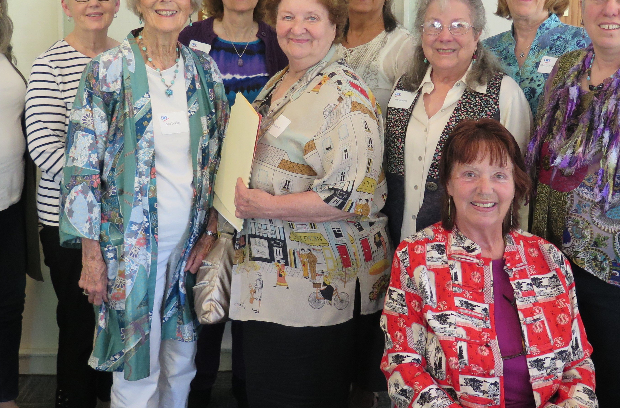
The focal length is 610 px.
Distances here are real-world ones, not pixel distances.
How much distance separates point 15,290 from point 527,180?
2076 mm

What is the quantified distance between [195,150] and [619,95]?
4.21 feet

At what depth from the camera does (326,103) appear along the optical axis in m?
1.76

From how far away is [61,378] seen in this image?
8.05 feet

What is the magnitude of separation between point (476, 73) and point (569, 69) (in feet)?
0.92

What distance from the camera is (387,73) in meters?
2.48

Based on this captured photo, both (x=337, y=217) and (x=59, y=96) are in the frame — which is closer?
(x=337, y=217)

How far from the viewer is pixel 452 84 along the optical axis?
2.02m

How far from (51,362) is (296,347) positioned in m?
1.96

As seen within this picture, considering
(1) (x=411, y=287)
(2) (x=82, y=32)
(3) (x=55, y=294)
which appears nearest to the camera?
(1) (x=411, y=287)

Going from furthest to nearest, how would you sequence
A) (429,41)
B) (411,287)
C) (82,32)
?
1. (82,32)
2. (429,41)
3. (411,287)

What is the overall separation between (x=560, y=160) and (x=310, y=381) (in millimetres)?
1010

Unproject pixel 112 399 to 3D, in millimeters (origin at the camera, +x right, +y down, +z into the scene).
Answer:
(-667, 663, 2045)

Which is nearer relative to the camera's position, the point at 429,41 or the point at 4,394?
the point at 429,41

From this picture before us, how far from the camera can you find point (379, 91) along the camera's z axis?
2.44 m

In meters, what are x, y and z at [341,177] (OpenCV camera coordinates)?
(0.09, -0.08, 1.73)

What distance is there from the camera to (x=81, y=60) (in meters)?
2.32

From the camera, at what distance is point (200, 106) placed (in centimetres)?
202

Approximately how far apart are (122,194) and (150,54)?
0.47m

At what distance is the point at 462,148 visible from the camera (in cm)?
170

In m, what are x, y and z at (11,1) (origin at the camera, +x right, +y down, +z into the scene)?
(-1.46, -0.99, 2.96)

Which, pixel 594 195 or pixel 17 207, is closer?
pixel 594 195

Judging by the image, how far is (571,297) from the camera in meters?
1.67
